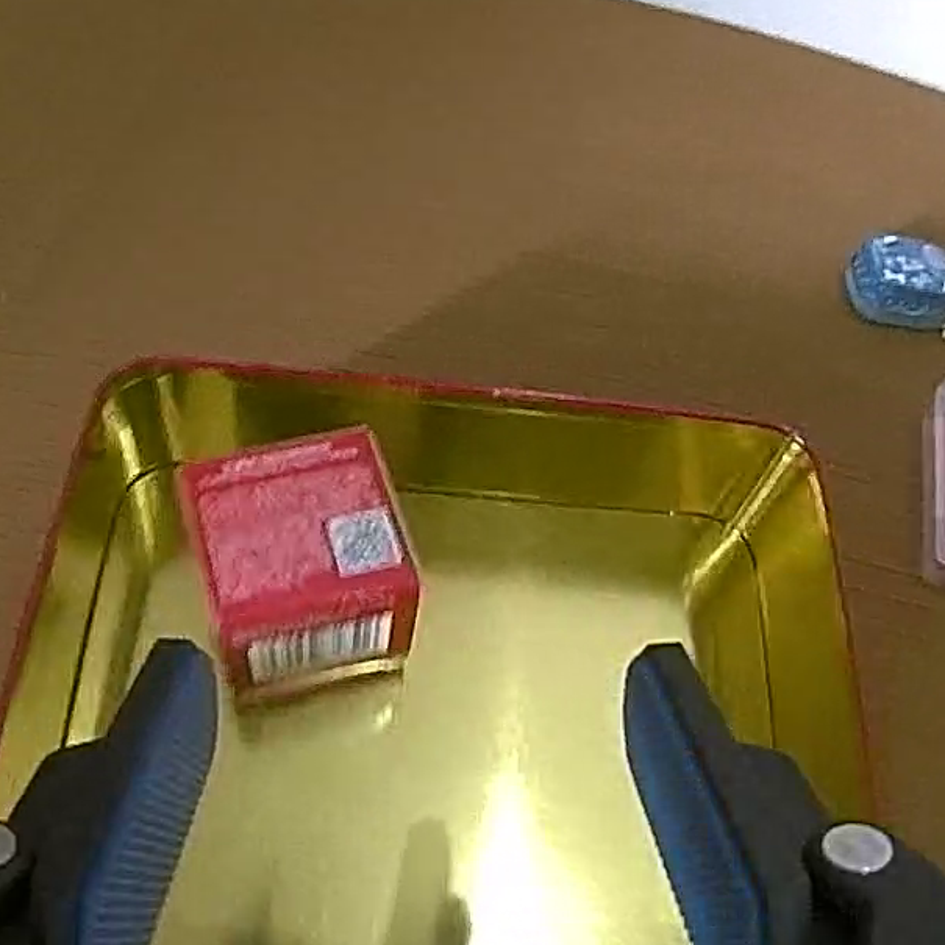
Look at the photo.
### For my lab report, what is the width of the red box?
roughly 0.048 m

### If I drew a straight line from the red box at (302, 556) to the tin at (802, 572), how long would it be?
roughly 0.131 m

